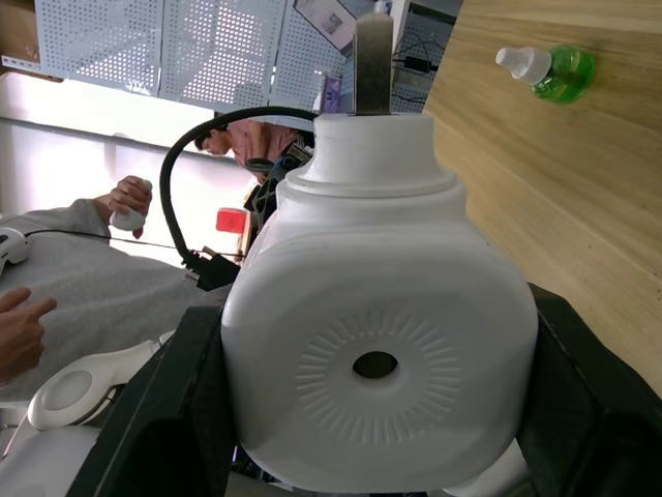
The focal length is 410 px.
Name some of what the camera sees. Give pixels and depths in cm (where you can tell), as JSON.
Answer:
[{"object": "person", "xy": [61, 299]}, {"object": "white cap", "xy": [527, 63], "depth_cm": 33.4}]

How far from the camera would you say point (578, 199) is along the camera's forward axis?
12.79 inches

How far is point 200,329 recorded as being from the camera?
71 millimetres

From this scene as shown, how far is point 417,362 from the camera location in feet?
0.237

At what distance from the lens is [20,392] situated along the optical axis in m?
0.641

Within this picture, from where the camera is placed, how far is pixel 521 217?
0.389 meters

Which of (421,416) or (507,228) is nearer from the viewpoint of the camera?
(421,416)

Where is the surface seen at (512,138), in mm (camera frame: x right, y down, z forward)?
(190, -113, 421)

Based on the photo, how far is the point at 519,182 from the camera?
398mm

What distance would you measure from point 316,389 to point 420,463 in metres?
0.026

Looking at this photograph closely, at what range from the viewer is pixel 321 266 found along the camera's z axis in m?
0.065

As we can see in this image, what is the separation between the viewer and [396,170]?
0.228 ft

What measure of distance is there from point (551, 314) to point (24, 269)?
93.1cm

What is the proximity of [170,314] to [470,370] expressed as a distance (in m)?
0.781

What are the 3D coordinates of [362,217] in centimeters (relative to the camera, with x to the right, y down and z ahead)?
(0.5, -0.5, 6.8)

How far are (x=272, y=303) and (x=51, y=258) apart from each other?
90.7cm

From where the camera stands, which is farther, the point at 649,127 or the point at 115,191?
the point at 115,191

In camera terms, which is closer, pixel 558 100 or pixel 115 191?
pixel 558 100
